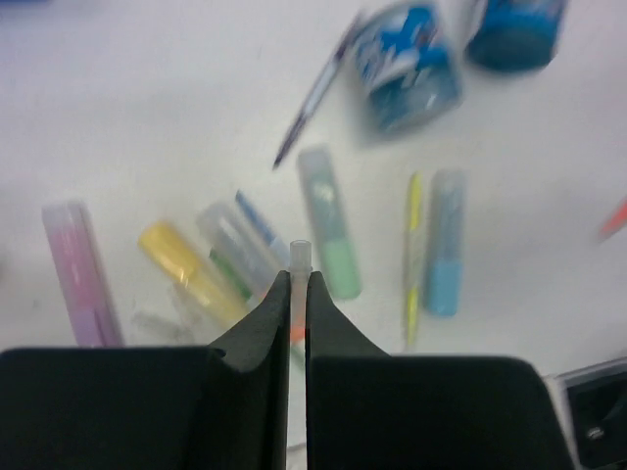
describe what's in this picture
A blurry view of colorful pens or marker-like items and two blue containers on a pale surface, with dark gripper fingers at the bottom.
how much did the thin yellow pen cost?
Can't tell from the photo
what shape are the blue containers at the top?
Roughly cylindrical
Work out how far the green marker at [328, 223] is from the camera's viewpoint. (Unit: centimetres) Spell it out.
Thirty-three centimetres
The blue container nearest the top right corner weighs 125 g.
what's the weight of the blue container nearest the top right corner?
125 g
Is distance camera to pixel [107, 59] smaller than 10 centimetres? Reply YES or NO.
NO
